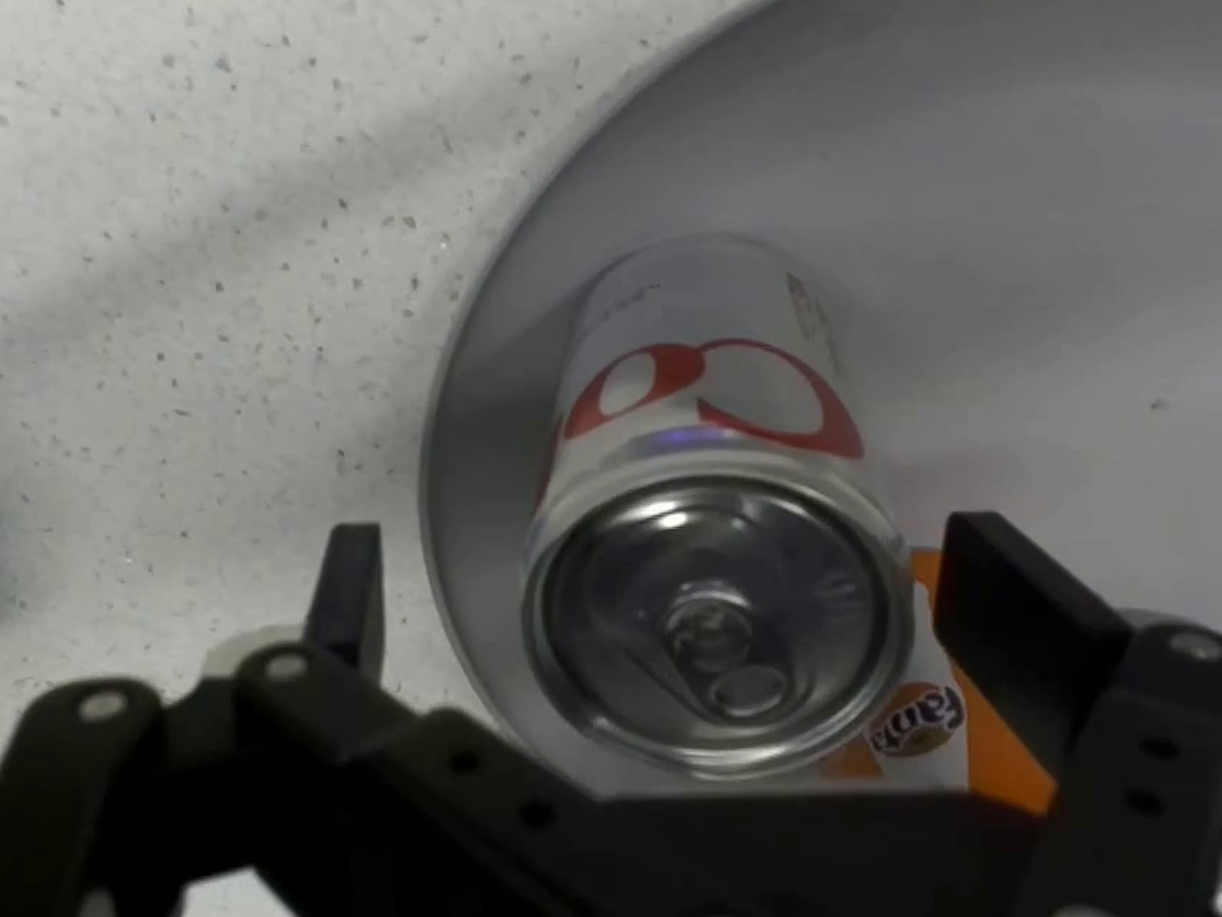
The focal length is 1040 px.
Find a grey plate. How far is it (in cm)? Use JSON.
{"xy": [1033, 129], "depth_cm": 20.5}
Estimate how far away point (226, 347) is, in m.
0.258
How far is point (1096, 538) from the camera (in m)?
0.246
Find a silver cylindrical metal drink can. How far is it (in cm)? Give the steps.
Position in the image: (718, 558)
Edge pixels: (537, 513), (876, 500)
Size in pixels = sqrt((876 - 537)**2 + (513 - 500)**2) = 339 px
Physical size ~ 4.6 cm
Depth = focal length * physical size / size in pixels = 1040 * 4.6 / 339 = 14.1 cm
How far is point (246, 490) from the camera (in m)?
0.278
